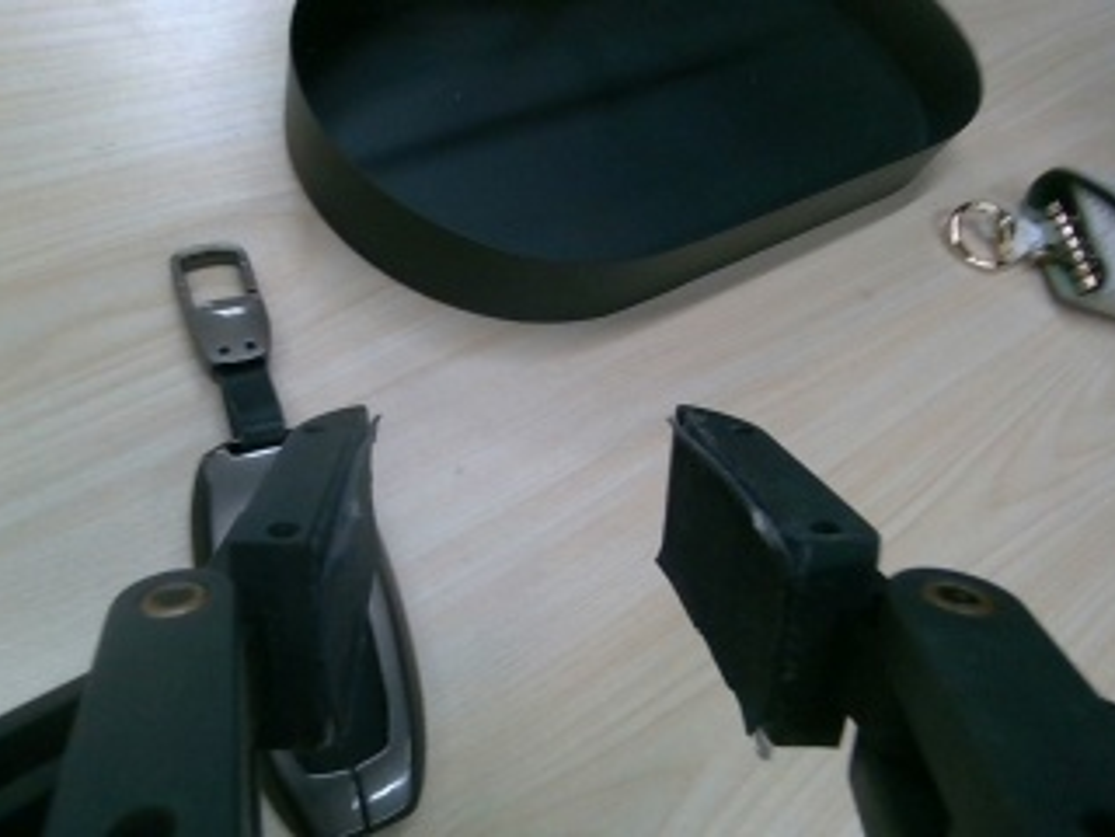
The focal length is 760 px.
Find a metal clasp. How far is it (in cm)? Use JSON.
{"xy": [224, 322], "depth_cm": 19.7}
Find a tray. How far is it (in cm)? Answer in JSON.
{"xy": [559, 148], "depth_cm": 26.8}
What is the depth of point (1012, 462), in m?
0.249
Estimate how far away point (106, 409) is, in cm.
18.8
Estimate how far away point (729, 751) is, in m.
0.183
